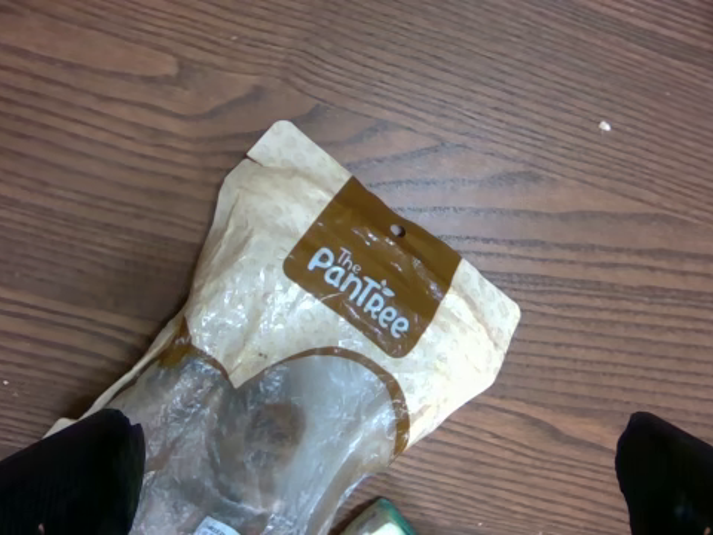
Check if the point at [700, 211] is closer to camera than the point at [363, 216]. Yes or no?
no
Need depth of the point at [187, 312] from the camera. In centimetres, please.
~19.6cm
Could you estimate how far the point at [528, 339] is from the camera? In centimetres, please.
~25.2cm
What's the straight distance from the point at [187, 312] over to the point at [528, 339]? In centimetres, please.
~16.9cm
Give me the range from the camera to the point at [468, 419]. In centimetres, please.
~25.0cm
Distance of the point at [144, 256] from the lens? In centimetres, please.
~22.6cm
